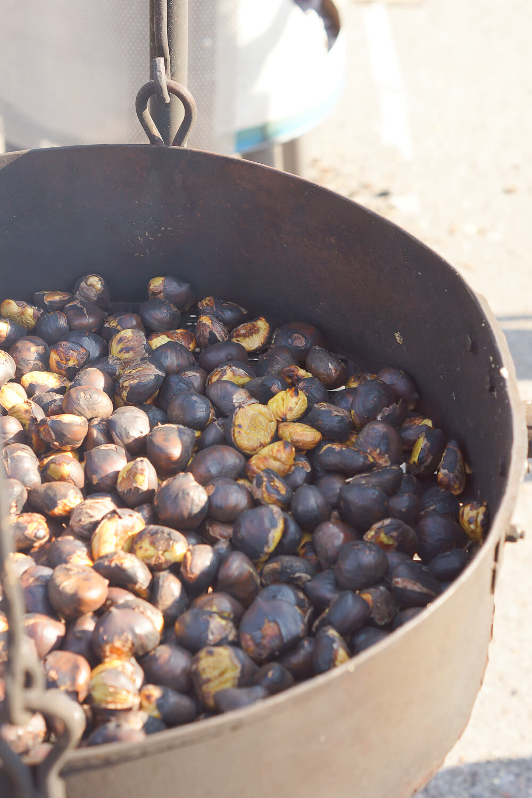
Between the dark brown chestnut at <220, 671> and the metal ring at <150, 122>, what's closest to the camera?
The dark brown chestnut.
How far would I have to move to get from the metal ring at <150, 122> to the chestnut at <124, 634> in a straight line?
32.3 centimeters.
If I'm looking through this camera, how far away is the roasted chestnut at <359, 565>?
54.3 centimeters.
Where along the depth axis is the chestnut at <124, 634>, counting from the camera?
51.3 centimeters.
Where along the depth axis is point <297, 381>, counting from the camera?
70.5 centimeters.
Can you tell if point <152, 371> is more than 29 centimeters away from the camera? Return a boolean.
True
